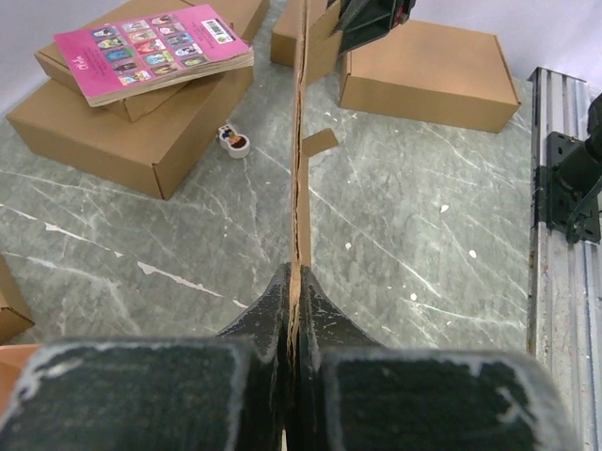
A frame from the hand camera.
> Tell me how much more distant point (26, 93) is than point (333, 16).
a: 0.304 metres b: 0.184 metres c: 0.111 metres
b
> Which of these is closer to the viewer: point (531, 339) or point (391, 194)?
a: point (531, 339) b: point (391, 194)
a
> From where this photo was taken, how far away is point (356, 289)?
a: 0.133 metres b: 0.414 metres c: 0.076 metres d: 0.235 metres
b
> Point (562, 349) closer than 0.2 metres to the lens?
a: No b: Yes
a
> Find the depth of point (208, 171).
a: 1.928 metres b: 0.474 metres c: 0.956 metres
b
